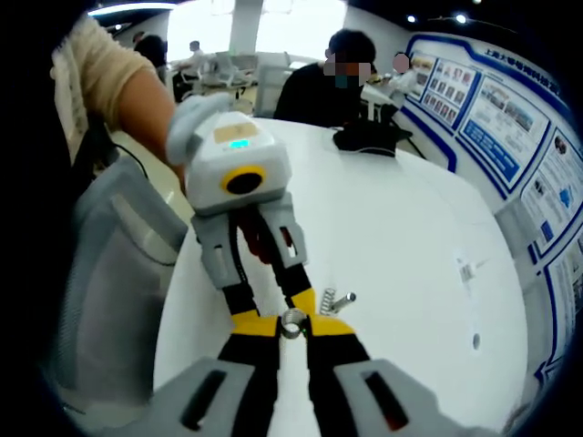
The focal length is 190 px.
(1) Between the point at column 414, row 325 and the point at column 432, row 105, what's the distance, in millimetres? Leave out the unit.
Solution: 3452
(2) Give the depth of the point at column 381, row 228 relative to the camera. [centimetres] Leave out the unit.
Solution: 35.5
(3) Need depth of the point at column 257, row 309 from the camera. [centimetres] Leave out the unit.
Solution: 13.9
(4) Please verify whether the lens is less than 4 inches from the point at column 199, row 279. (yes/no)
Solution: no
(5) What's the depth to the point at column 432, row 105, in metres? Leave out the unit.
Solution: 2.045
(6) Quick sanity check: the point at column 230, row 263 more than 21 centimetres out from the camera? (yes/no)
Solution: no
